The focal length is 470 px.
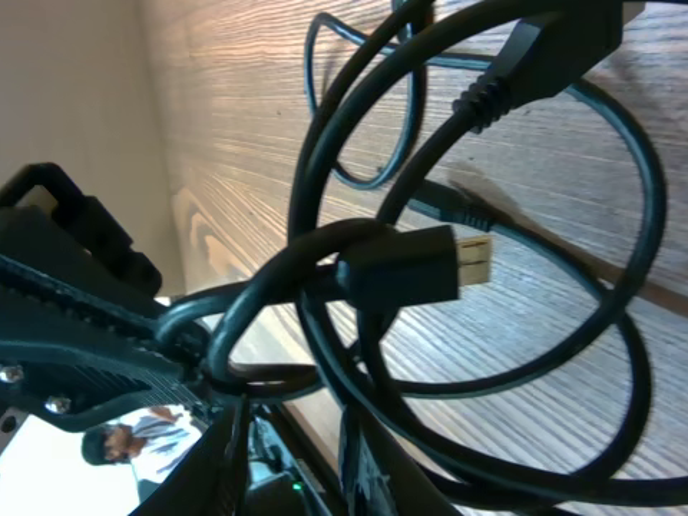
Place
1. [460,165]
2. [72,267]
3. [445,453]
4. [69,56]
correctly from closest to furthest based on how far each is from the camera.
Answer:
[445,453], [72,267], [460,165], [69,56]

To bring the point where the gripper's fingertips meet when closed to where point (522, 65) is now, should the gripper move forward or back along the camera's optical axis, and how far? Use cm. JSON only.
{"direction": "forward", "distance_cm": 1.8}

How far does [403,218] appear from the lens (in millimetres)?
252

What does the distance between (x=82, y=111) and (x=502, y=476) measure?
2.530 feet

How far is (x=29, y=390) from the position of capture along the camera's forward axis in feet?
0.432

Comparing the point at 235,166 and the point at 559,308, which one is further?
the point at 235,166

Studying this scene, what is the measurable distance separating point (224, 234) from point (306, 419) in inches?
9.33

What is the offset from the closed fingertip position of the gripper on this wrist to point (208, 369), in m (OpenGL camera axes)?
(-0.021, 0.009, -0.009)

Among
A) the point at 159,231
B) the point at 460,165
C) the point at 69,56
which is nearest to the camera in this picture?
the point at 460,165

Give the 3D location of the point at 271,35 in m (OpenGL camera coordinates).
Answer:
(-0.053, 0.161, -0.331)

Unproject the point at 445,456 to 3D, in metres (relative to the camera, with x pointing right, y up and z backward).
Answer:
(0.021, -0.042, -0.101)

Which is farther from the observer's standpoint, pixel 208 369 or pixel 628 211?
pixel 628 211

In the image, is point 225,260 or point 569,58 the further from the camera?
point 225,260

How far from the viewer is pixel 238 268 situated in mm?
541

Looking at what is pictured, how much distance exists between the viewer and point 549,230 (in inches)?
7.12

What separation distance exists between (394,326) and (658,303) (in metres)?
0.150

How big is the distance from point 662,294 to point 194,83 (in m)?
0.506

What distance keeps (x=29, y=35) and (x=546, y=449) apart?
0.779m

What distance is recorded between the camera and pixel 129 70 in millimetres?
697

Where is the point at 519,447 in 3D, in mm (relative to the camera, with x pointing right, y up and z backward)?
(80, -87, -221)

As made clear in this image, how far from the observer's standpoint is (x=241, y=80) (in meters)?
0.398

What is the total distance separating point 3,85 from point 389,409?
76.6cm

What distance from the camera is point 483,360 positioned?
0.746 ft

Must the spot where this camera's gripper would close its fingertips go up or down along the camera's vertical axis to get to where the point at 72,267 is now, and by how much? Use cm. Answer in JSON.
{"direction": "up", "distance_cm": 3.2}

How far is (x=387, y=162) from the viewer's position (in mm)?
248

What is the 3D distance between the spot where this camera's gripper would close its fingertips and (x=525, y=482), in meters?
0.051

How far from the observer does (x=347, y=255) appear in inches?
3.49
